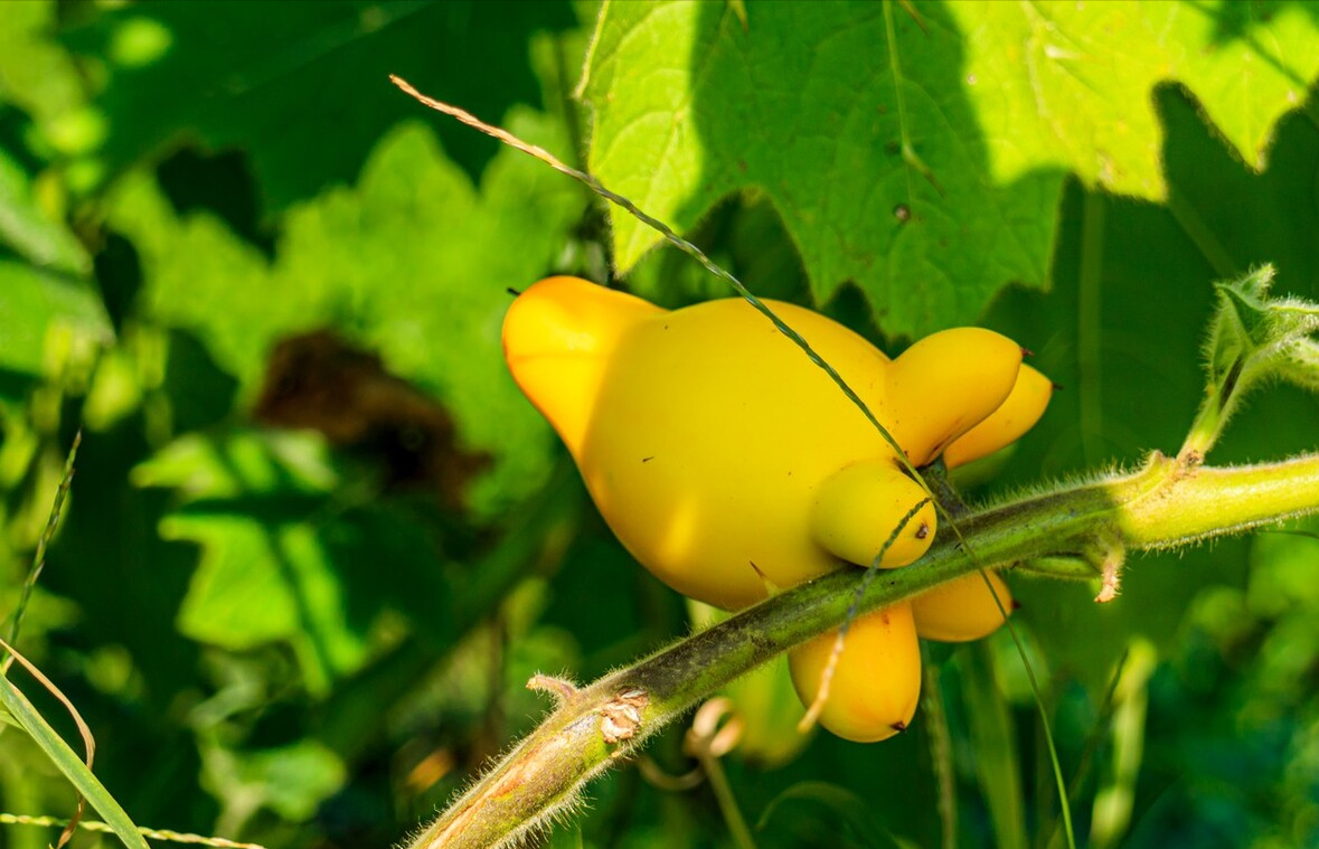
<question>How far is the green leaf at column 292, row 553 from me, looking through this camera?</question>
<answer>31.1 cm</answer>
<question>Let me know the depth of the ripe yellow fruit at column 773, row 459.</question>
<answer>19.8 cm</answer>
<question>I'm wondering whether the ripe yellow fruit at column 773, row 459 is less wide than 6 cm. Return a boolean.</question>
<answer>true</answer>
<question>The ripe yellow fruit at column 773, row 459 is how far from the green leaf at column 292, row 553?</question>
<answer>13.5 cm</answer>
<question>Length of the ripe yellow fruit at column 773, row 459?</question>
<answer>6.2 cm</answer>
